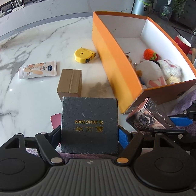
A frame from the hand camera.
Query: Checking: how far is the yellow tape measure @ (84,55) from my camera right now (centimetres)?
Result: 30.9 centimetres
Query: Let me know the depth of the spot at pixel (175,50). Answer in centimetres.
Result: 25.9 centimetres
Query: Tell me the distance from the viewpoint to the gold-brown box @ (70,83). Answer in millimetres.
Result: 218 millimetres
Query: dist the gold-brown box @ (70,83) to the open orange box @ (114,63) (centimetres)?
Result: 10.2 centimetres
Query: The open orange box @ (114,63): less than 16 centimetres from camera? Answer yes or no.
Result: no
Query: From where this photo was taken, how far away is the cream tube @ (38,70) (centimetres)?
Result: 27.4 centimetres
